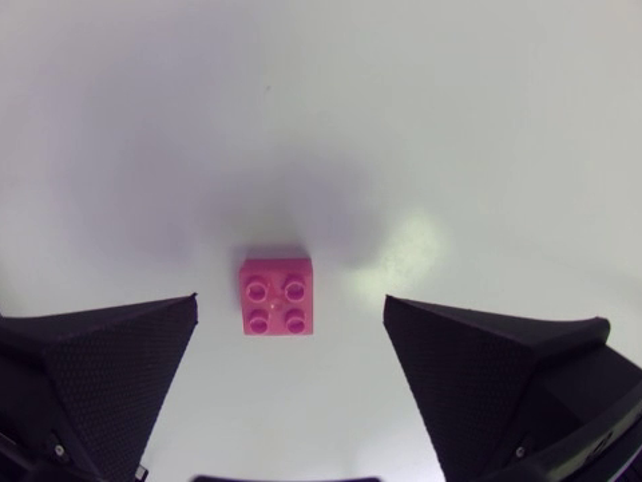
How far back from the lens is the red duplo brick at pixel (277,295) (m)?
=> Roughly 0.128 m from the viewpoint.
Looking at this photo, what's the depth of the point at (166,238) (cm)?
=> I'd say 13.8 cm.
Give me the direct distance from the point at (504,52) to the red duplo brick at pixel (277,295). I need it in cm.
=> I'd say 18.3 cm.
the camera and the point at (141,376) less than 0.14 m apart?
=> Yes
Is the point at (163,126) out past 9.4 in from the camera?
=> No
